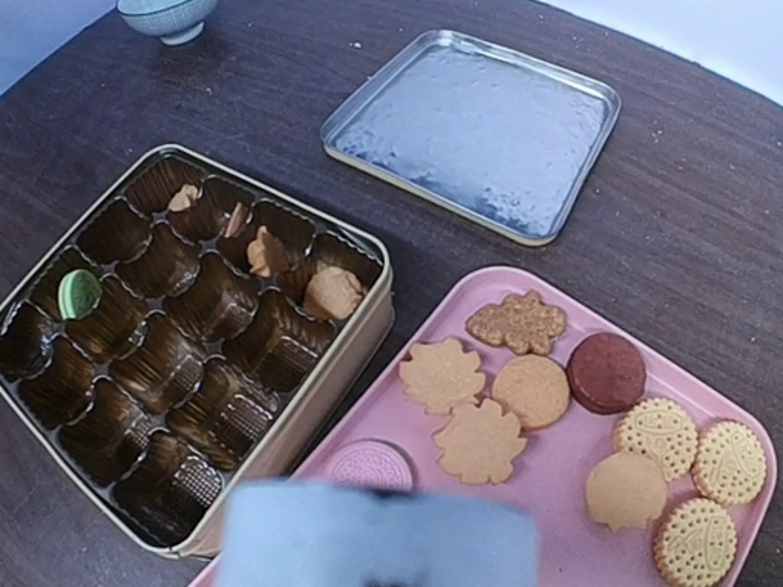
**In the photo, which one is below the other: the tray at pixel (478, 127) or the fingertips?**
The fingertips

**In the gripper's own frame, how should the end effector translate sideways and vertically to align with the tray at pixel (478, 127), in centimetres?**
Right by 7.9 centimetres, up by 3.5 centimetres

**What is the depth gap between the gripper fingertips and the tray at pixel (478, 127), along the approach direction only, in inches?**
12.6 inches

